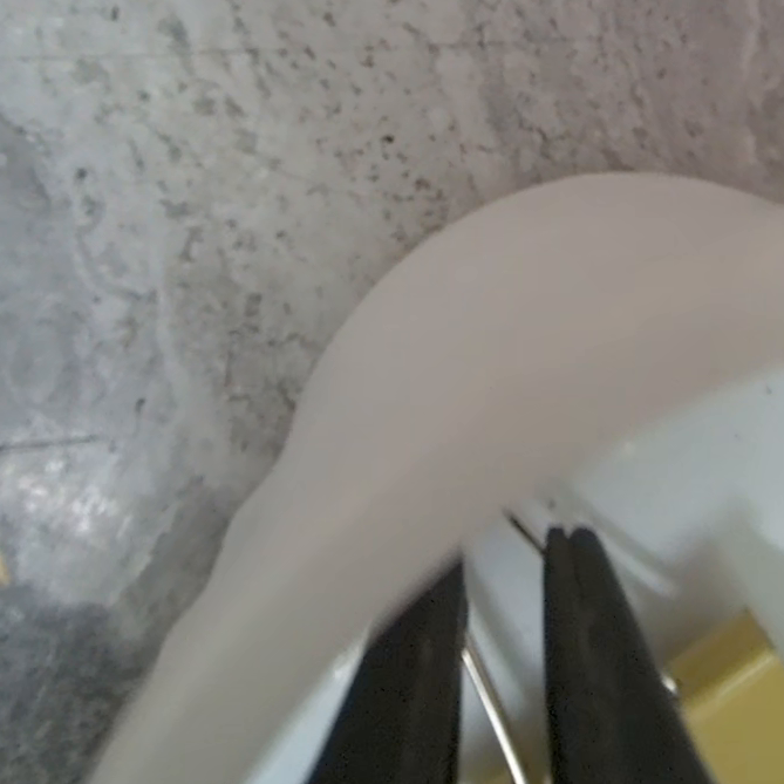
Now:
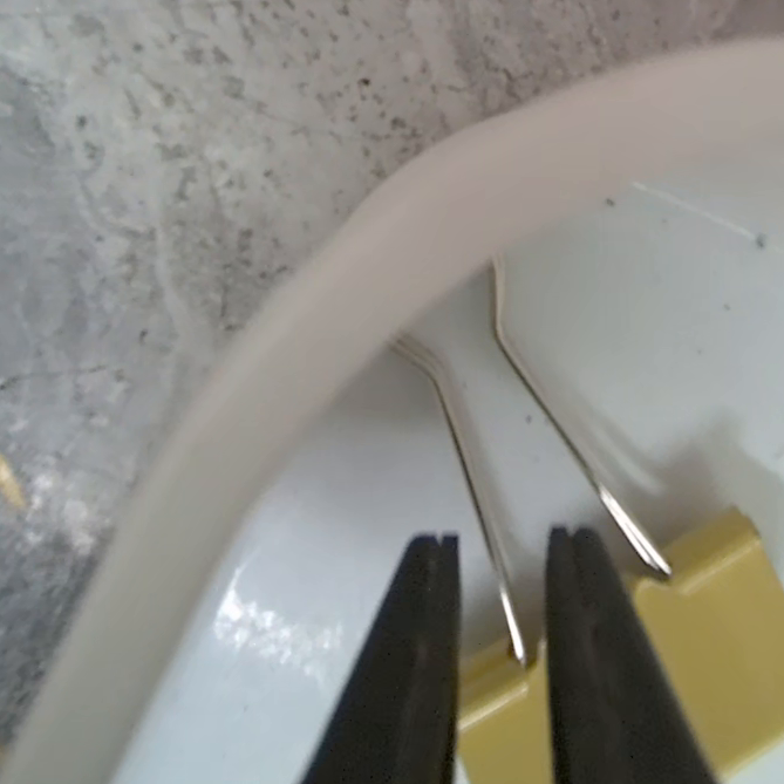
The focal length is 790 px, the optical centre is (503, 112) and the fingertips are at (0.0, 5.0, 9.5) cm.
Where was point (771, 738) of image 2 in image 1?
out of view
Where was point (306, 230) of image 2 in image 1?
[319, 296]
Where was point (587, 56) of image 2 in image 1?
[629, 117]
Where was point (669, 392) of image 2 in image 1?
[687, 479]
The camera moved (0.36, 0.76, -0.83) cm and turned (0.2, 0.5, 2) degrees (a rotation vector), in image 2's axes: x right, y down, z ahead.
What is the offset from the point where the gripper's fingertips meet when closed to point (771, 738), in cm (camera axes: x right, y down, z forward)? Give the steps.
Same point in image 1: out of view, so can't triangulate
Depth by eye ≈ 10.8 cm
Right of the camera ≈ 3.7 cm
Down from the camera ≈ 8.0 cm
From the fingertips = (right, down, depth) - fingertips = (3.7, 8.0, 10.8) - (0.0, 5.0, 9.5) = (3.7, 3.0, 1.3) cm
Would the fingertips close on that exact spot? no
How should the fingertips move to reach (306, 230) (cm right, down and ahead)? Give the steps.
Same point in image 1: (319, 296)
Lens distortion: small
Without the rotation = (319, 296) rotated by (-0.2, -0.5, -2) degrees = (318, 306)
Disparity in y = 306 - 230 = 76 px
Pixels from centre = 306 - 112 = 194 px
Depth = (focal length × move down - pixels from centre × move ahead) / disparity = (790 × 0.76 - 194 × (-0.83)) / 76 = (600.4 - (-161.02)) / 76 = 761.42 / 76 = 10.0 cm
Right of the camera = (x - centre x) × depth / focal length = (306 - 503) × 10.0 / 790 = -2.5 cm
Down from the camera = (y - centre y) × depth / focal length = (230 - 112) × 10.0 / 790 = 1.5 cm
From the fingertips = (right, down, depth) - fingertips = (-2.5, 1.5, 10.0) - (0.0, 5.0, 9.5) = (-2.5, -3.5, 0.5) cm
Would the fingertips close on that exact spot? no
